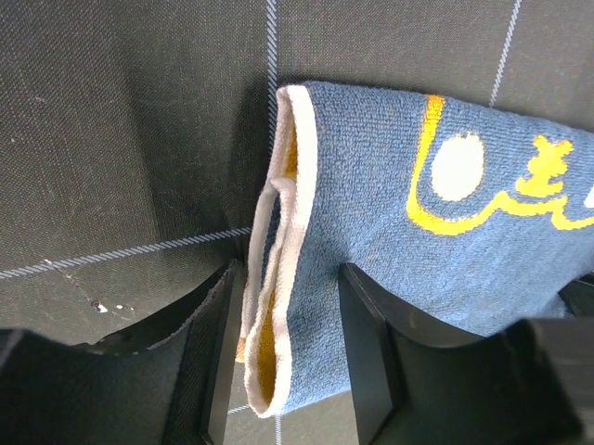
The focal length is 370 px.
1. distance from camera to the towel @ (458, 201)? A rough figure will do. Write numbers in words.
Six inches
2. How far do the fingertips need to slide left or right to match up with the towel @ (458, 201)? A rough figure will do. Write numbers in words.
Right: three inches
